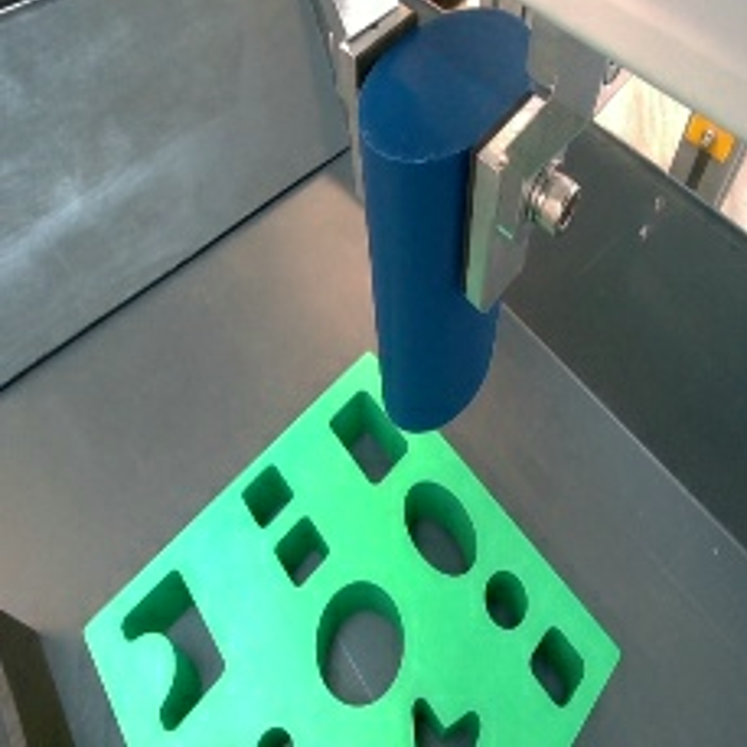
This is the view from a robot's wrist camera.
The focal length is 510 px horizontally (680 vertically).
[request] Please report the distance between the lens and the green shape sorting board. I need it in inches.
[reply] 11.8 inches
